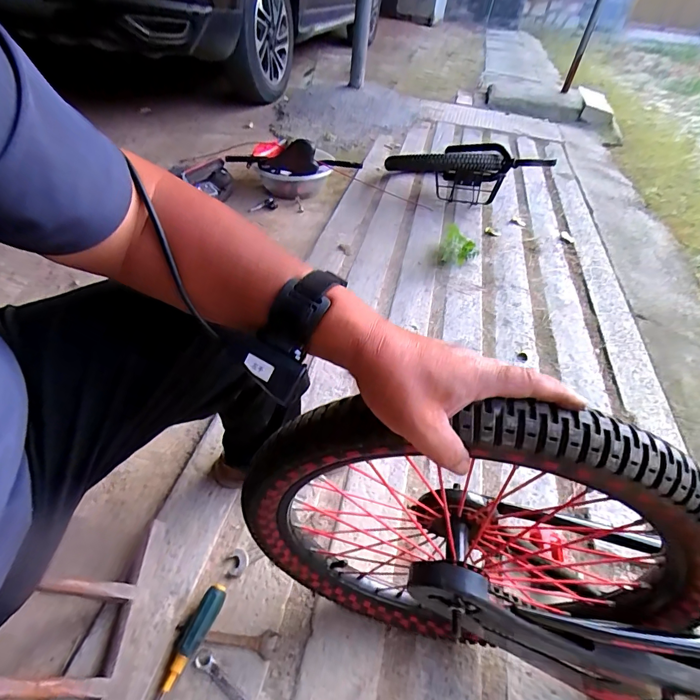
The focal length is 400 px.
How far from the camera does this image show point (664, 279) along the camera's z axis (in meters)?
1.239

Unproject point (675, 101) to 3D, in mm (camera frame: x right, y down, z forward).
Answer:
(1710, -1309, 2088)

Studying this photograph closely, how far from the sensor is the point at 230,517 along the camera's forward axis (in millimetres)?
727

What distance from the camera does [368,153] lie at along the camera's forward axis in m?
2.254

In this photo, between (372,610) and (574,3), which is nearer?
(372,610)

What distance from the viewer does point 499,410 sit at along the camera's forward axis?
0.949 feet

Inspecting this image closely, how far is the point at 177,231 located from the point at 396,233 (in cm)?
126.9

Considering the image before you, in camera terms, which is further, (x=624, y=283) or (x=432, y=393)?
(x=624, y=283)

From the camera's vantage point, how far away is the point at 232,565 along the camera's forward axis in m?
0.667

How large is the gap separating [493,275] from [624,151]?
1.225 metres

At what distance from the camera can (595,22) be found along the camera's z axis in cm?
193.5

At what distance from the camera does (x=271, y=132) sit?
2.562 metres

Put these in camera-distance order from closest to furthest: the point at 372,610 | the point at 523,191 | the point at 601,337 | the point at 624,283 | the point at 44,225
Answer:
the point at 44,225 < the point at 372,610 < the point at 601,337 < the point at 624,283 < the point at 523,191

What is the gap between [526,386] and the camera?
0.277m

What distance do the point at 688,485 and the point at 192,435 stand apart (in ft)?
2.699

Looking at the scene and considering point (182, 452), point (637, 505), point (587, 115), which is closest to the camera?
point (637, 505)

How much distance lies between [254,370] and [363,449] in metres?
0.109

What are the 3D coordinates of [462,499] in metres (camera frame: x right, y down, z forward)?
(0.128, 0.170, 0.453)

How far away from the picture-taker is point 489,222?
1.492 m

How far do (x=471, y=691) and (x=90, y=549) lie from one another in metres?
0.637

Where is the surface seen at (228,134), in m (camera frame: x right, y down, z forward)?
(-0.740, -1.310, 2.418)

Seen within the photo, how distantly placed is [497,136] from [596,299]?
1.466 m

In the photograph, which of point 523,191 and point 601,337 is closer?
point 601,337
